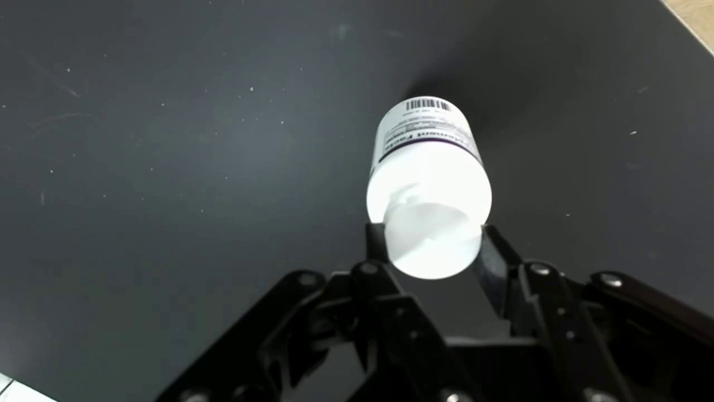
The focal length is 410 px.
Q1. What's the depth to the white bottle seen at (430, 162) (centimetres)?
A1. around 16.4 centimetres

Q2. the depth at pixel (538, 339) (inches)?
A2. around 3.8 inches

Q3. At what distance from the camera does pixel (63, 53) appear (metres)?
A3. around 0.288 metres

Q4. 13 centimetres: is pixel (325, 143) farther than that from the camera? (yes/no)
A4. yes

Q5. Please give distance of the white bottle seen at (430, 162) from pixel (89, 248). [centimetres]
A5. around 35.4 centimetres

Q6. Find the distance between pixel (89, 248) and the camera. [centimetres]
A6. around 37.7 centimetres

